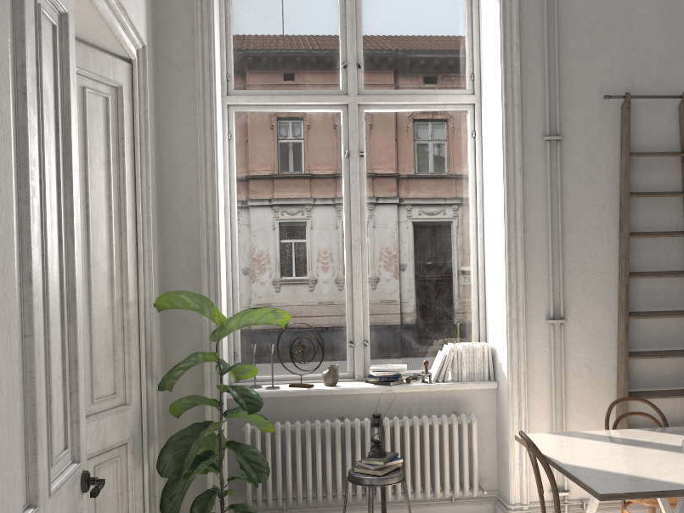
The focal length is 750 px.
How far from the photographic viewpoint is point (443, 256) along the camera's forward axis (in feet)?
17.3

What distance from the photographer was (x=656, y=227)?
4.87 metres

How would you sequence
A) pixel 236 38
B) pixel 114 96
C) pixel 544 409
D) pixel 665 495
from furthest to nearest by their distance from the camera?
pixel 236 38, pixel 544 409, pixel 114 96, pixel 665 495

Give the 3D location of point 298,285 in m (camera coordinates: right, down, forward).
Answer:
(-0.30, 0.20, 5.16)

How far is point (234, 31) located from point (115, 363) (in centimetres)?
254

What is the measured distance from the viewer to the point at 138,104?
12.7ft

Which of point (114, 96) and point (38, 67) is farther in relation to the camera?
point (114, 96)

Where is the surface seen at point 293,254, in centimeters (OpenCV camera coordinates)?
(-33, -1, 516)

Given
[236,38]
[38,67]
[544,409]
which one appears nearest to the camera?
[38,67]

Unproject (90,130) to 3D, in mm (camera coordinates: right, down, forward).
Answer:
(-1185, -594, 3569)

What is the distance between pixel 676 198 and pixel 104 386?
368 cm

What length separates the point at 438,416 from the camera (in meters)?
5.00

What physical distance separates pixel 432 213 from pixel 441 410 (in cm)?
135

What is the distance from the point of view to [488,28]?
5.05 m

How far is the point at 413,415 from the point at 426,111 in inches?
81.9

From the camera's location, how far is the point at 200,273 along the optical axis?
460 cm

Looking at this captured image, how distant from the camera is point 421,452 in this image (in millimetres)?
4906

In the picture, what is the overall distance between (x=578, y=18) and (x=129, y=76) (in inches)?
112

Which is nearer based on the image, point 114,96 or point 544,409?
point 114,96

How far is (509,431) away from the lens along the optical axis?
4766 millimetres

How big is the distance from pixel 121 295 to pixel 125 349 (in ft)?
0.90

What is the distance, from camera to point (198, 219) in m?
4.60

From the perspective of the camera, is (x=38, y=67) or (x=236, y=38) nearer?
(x=38, y=67)
